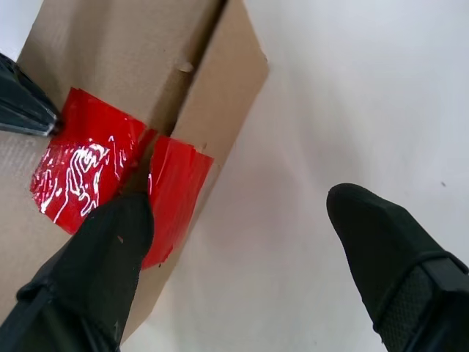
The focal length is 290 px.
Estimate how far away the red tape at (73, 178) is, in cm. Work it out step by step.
Actual span ≈ 4.4 cm
Endpoints: (50, 219), (114, 107)
Apparent span = √((114 − 50)² + (219 − 107)²) = 129 px
Depth = focal length × actual span / apparent span = 290 × 4.4 / 129 = 9.9 cm
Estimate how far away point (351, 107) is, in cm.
14.0
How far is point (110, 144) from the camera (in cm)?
10.0
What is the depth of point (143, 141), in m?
0.098
